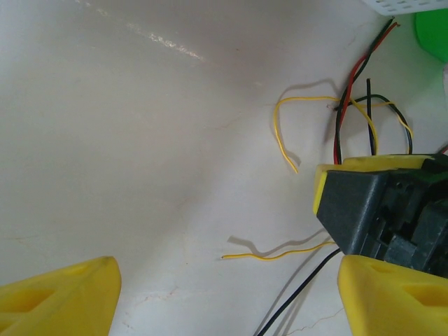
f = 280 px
On which side, left or right, of the fingers is the white basket located at (386, 10)? right
How far ahead, along the approach direction, is the white basket located at (386, 10) from the gripper fingers? 24.1 cm
Point the gripper at the white basket located at (386, 10): going by the camera picture, up or down? up
